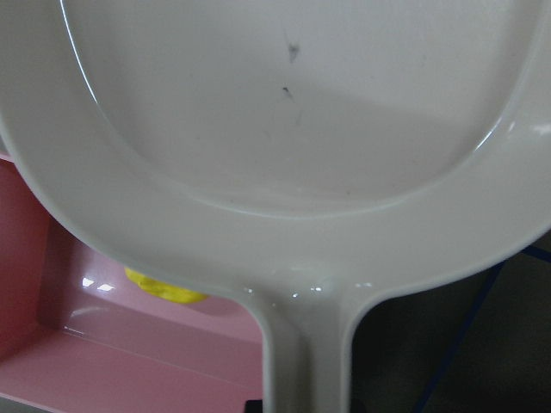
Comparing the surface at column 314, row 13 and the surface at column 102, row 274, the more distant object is the surface at column 102, row 274.
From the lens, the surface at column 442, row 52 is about 16.4 cm away.
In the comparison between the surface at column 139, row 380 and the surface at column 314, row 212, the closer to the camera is the surface at column 314, row 212.
